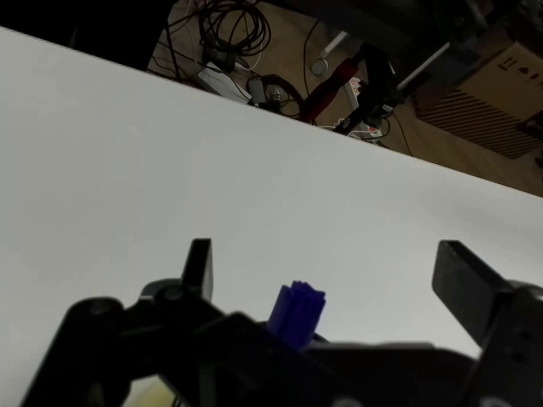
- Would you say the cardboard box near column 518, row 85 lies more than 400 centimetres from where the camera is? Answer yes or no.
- no
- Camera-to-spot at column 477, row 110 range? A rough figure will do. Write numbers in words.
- two hundred nine centimetres
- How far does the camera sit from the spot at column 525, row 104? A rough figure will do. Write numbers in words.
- two hundred eight centimetres
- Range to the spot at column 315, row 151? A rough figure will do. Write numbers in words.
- thirty-seven centimetres
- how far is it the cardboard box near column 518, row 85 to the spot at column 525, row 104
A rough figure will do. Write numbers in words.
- sixteen centimetres
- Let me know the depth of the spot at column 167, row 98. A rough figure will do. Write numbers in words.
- thirty-one centimetres
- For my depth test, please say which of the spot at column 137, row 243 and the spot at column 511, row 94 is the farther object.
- the spot at column 511, row 94
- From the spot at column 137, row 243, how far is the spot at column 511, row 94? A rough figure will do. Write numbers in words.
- two hundred twenty-one centimetres
